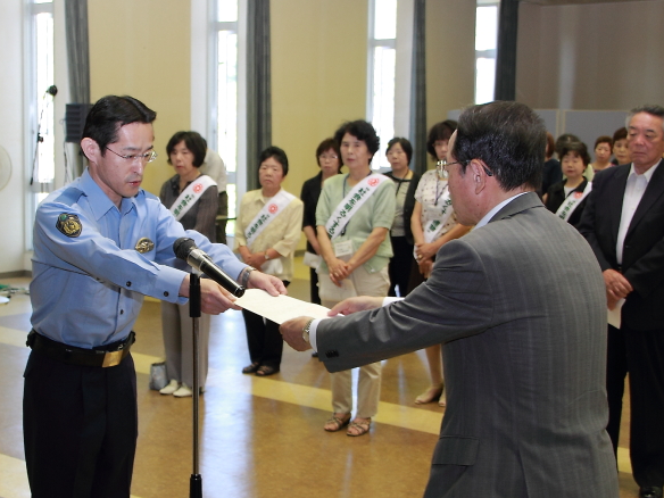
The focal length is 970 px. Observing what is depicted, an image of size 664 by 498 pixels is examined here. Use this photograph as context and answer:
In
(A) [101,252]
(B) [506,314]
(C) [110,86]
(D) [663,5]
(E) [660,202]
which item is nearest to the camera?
(B) [506,314]

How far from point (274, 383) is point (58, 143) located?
14.5 feet

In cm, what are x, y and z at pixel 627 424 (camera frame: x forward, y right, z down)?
(511, 150, 90)

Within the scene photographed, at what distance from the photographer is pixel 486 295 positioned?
1.75 meters

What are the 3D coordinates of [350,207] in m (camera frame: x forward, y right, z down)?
(4.99, 0.09, -0.21)

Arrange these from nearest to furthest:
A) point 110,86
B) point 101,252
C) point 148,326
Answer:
point 101,252 < point 148,326 < point 110,86

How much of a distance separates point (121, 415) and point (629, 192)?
245 cm

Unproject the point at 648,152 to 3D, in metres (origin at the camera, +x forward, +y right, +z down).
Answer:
(3.90, 1.22, -0.37)

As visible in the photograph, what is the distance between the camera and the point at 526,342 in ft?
5.79

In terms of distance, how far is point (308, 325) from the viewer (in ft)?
6.86

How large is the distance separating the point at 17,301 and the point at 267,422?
13.4 ft

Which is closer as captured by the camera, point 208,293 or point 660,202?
point 208,293

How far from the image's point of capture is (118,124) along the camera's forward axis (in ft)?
7.82

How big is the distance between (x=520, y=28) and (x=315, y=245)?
11505 millimetres

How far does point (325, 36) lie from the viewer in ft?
38.7

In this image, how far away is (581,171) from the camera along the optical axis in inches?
255

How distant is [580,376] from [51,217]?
1.29m

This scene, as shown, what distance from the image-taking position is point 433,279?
1.80m

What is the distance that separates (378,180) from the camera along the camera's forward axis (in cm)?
496

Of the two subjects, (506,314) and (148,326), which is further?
(148,326)

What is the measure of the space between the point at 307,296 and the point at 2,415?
13.1 feet

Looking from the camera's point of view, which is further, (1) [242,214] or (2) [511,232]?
(1) [242,214]

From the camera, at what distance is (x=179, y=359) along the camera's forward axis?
5532mm
